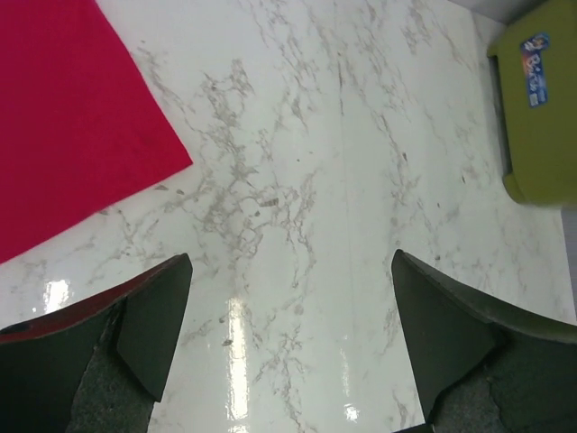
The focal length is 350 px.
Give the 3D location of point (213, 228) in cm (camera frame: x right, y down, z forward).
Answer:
(-9.1, 1.2, 40.0)

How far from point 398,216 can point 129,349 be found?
469 mm

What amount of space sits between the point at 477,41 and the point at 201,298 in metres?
0.68

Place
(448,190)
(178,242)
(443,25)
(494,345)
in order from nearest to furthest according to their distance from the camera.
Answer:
(494,345) < (178,242) < (448,190) < (443,25)

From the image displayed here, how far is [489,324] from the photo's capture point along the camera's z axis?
77mm

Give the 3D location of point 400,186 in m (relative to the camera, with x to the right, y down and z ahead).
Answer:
(0.161, -0.047, 0.530)

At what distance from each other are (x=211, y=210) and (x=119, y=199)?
0.313 feet

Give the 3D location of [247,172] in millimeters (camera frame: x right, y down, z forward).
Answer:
(-56, -54, 427)

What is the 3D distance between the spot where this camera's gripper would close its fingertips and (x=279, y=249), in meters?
0.28

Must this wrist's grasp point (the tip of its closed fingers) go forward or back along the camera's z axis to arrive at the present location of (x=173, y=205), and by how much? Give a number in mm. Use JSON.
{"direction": "forward", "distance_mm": 236}

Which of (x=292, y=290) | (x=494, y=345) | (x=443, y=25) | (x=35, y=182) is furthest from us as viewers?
(x=443, y=25)

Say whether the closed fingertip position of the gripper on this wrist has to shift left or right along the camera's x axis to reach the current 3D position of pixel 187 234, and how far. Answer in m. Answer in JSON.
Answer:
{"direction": "left", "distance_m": 0.114}

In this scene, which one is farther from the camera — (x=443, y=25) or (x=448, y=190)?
(x=443, y=25)

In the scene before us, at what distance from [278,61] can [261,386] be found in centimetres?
40.5

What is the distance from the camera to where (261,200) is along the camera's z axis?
0.43m

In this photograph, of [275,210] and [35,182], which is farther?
[275,210]

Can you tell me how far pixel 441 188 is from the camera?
1.856 ft

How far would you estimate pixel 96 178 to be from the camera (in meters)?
0.34

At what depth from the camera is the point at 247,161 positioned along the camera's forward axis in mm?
429

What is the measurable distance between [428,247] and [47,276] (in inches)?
19.01

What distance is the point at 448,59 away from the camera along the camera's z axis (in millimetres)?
623

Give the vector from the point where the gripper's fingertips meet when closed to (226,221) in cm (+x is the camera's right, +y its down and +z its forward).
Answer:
(-7.5, -1.4, 25.8)

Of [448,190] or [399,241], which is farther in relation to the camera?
[448,190]

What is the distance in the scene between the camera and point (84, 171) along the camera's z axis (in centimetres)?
33.7

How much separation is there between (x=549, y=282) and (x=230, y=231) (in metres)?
0.61

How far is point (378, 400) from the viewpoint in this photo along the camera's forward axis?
0.46m

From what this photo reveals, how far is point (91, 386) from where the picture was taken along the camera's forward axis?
0.08 m
